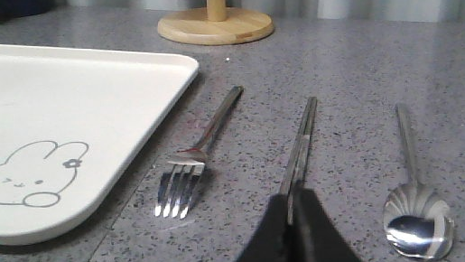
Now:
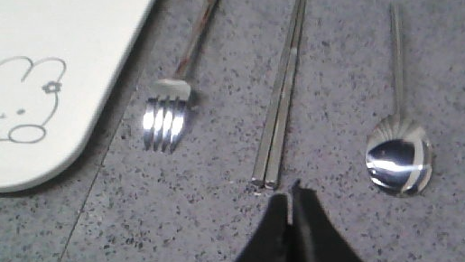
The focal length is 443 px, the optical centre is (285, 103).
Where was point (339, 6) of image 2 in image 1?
[348, 107]
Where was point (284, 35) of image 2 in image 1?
[297, 127]
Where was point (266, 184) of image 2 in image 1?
hidden
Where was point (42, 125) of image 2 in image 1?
[58, 192]
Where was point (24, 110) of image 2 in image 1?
[42, 181]
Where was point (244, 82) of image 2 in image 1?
[258, 162]
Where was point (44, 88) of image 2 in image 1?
[65, 164]
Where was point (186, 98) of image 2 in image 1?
[201, 172]
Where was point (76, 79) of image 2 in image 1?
[96, 157]
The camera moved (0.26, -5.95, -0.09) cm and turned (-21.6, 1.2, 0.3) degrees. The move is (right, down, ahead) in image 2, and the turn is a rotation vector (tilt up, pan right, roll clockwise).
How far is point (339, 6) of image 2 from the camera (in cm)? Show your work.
In image 1: (348, 107)
Lens distortion: small
With the camera's turn undone = (348, 107) rotated by (21.6, -1.2, -0.3) degrees = (342, -68)
Shift in y = -68 - 6 = -74 px
Pixels from centre = -68 - 103 = -171 px
Depth = (focal length · move down - pixels from centre · move ahead) / shift = (443 · (-5.95) - (-171) · (-0.09)) / (-74) = (-2635.85 - 15.39) / (-74) = -2651.24 / (-74) = 35.8 cm
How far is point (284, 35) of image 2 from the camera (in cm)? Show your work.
In image 1: (297, 127)
Lens distortion: small
With the camera's turn undone = (297, 127) rotated by (21.6, -1.2, -0.3) degrees = (288, -45)
Shift in y = -45 - 35 = -80 px
Pixels from centre = -45 - 103 = -148 px
Depth = (focal length · move down - pixels from centre · move ahead) / shift = (443 · (-5.95) - (-148) · (-0.09)) / (-80) = (-2635.85 - 13.32) / (-80) = -2649.17 / (-80) = 33.1 cm
